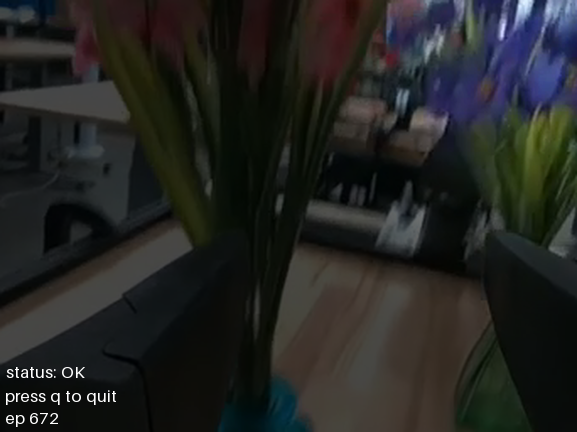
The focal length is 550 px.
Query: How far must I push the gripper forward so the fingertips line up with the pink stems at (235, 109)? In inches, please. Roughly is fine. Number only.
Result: 2
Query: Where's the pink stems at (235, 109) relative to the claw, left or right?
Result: left
